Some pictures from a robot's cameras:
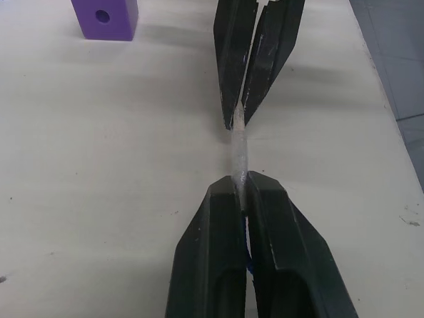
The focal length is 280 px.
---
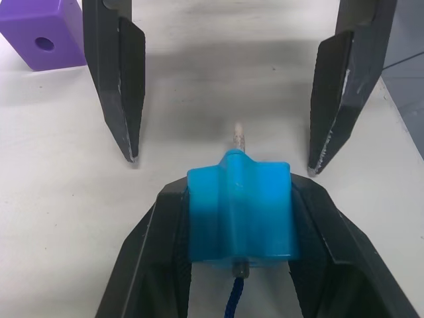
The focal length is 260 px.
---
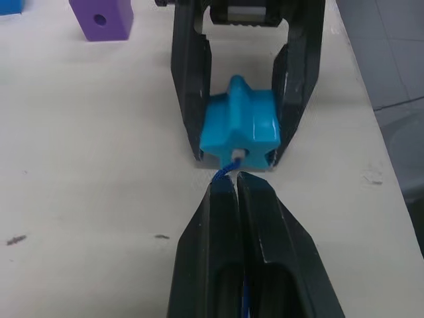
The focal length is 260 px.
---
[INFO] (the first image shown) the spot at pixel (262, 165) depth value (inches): 4.8
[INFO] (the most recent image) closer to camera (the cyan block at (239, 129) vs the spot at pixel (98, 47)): cyan block at (239, 129)
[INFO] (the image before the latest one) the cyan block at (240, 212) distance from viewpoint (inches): 2.9
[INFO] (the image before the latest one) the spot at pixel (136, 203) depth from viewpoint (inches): 4.1
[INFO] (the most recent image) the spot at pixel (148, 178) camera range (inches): 4.8
